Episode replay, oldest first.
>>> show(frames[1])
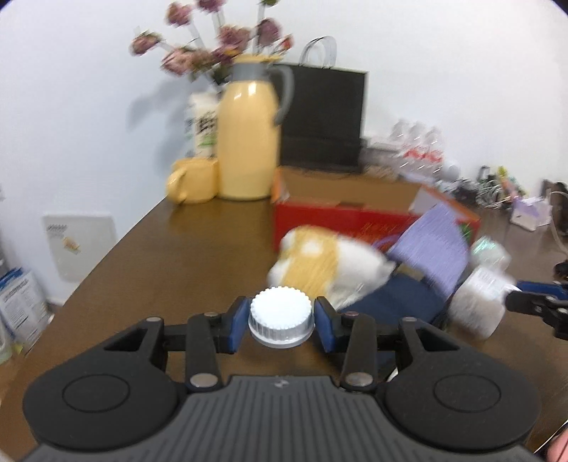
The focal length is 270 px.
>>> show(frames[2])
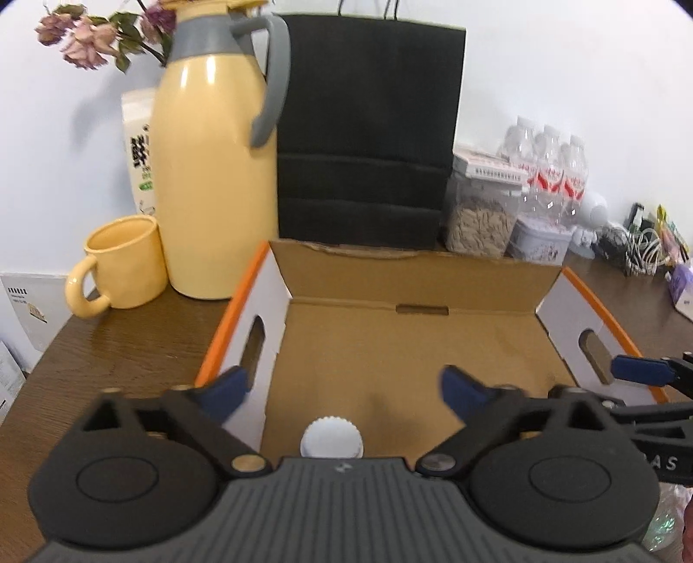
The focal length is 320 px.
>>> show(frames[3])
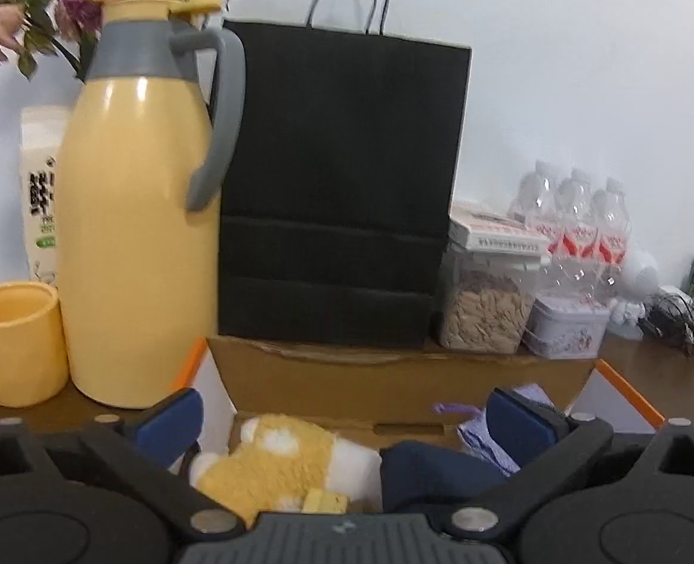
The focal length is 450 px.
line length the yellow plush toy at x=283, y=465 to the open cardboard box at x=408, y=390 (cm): 14.7
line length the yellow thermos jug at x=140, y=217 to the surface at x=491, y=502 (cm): 28.1
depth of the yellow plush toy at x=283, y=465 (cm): 20.9
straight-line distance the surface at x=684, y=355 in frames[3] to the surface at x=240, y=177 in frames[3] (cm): 67.7
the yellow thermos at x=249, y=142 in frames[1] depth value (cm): 50.9
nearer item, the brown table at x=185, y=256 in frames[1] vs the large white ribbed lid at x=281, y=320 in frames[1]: large white ribbed lid
